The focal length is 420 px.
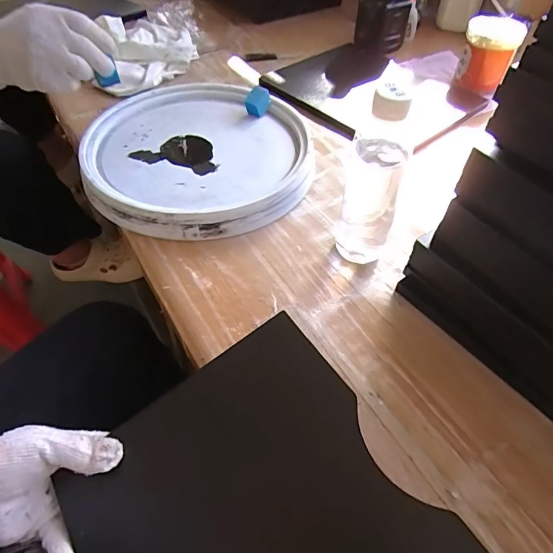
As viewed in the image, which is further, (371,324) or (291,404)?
(371,324)

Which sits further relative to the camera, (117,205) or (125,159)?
(125,159)

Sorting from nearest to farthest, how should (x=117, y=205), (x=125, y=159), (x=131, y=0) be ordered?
(x=117, y=205) < (x=125, y=159) < (x=131, y=0)

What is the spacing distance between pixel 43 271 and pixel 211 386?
154.8 centimetres

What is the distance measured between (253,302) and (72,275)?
33.18 inches

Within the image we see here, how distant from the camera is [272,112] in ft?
1.994

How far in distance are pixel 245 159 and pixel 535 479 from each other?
44.0cm

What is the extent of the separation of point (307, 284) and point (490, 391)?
0.195 metres

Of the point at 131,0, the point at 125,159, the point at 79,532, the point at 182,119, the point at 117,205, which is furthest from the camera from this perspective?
the point at 131,0

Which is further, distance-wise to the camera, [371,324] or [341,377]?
[371,324]

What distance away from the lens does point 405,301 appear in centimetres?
43.1

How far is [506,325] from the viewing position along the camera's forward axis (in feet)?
1.222

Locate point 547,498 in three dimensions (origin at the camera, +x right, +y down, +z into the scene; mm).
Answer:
(204, 167, 314)

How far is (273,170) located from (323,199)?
0.071m

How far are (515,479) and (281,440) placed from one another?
0.187m

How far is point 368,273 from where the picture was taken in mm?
450

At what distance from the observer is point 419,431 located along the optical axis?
0.346m

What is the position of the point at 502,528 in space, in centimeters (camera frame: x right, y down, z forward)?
(16.3, 18.2, 30.2)

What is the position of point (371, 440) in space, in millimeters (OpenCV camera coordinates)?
(77, 132, 336)

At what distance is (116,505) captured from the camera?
342 mm

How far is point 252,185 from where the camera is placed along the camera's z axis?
489 mm

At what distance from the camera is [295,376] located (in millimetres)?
371

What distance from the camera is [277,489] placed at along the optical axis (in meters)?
0.366
